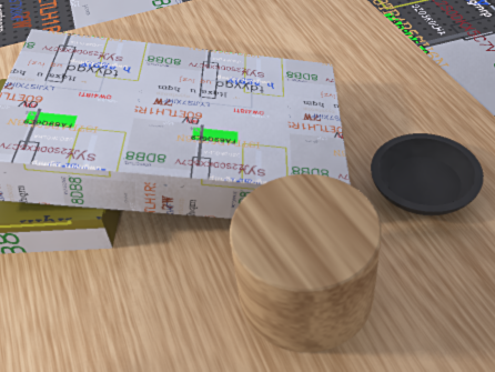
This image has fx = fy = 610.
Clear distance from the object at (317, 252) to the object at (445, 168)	33 mm
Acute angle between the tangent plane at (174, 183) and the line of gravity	0°
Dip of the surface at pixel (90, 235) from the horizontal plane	90°
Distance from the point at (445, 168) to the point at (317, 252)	125 mm
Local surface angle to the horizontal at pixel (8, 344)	0°
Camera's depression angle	46°
